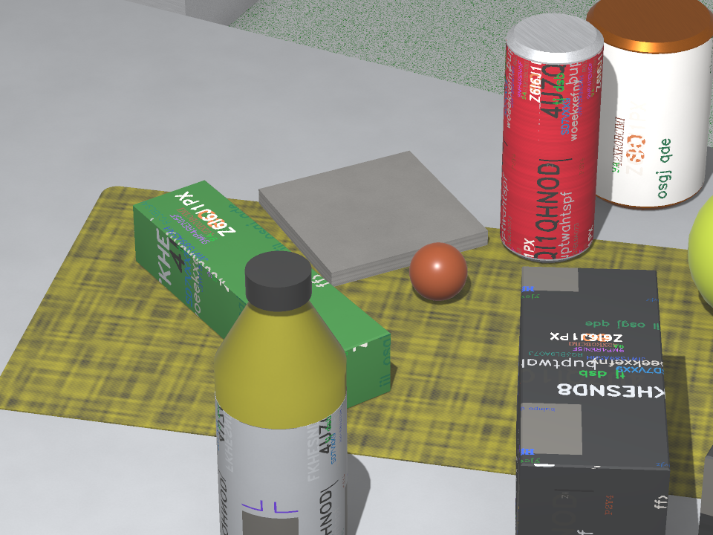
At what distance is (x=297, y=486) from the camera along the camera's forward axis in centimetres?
124.3

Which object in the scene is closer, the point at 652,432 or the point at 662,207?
the point at 652,432

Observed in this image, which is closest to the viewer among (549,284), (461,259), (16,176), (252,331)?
(252,331)

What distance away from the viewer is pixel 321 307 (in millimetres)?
1412

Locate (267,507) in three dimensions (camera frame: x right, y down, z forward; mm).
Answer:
(-41, 111, 1250)

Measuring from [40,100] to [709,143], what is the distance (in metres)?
1.58

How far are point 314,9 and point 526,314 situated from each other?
2.14 m

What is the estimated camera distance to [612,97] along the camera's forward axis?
152.8cm

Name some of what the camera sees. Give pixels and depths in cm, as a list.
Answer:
- tile (370, 217): 153.9 cm

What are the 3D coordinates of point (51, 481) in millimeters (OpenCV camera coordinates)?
(-153, 107, 1353)

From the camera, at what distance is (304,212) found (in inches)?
60.78

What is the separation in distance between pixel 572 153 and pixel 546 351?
217 mm

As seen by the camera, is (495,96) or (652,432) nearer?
(652,432)

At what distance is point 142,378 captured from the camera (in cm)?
142.5

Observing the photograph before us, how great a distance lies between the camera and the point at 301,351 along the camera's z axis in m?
1.22

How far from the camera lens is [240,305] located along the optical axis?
1423 mm

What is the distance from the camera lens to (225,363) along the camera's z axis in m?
1.23

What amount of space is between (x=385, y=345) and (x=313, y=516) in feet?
0.53
